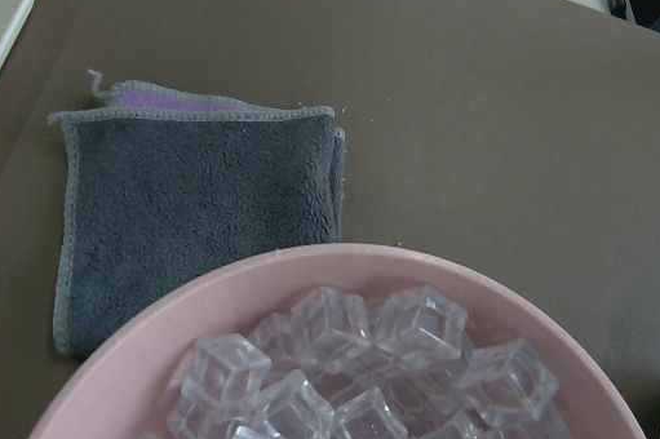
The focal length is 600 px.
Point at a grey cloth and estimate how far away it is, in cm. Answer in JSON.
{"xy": [180, 194], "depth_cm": 27.9}
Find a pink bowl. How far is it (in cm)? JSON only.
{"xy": [105, 407], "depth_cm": 18.5}
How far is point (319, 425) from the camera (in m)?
0.21
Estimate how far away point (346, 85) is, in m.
0.32
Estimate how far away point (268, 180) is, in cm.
28.9
